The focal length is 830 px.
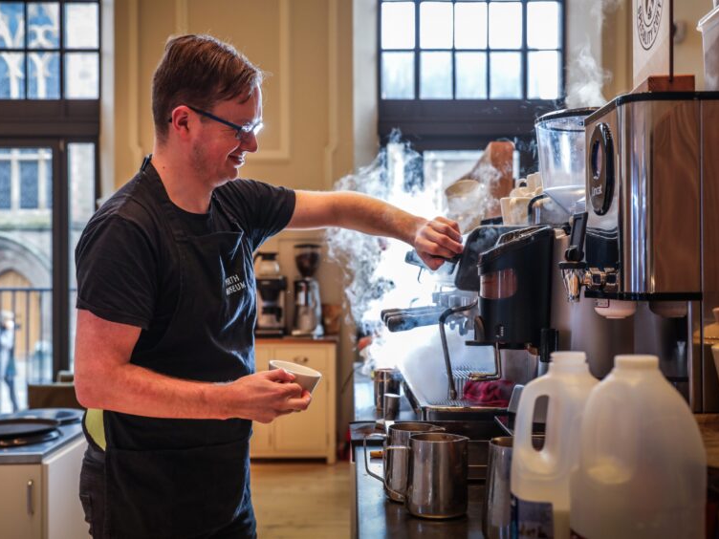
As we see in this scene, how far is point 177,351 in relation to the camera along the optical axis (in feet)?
5.37

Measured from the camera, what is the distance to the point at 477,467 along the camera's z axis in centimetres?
168

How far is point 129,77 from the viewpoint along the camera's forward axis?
20.0 feet

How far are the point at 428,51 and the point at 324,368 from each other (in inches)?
102

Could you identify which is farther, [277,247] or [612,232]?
[277,247]

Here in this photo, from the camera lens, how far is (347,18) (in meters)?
6.11

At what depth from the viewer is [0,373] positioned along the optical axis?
20.6ft

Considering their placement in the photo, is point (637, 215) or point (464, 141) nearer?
point (637, 215)

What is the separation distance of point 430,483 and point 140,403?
52cm

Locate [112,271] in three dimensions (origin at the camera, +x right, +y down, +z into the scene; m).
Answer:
(-0.44, 0.00, 1.47)

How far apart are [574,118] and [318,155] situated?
173 inches

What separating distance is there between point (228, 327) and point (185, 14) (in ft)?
16.2

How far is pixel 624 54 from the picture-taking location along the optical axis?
5908 millimetres

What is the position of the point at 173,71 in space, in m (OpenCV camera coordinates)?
(-0.36, -0.38, 1.61)

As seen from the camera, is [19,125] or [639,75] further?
[19,125]

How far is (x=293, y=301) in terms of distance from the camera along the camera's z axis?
19.8ft

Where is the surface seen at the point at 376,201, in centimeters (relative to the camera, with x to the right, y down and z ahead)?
(4, -18, 215)

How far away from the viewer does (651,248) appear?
1328 millimetres

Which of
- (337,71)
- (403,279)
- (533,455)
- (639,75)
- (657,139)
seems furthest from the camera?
(337,71)

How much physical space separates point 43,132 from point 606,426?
6.04 m

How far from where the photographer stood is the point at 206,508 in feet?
5.57

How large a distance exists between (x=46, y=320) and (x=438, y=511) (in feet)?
18.0

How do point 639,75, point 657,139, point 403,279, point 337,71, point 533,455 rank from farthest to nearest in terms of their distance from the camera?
1. point 337,71
2. point 403,279
3. point 639,75
4. point 657,139
5. point 533,455
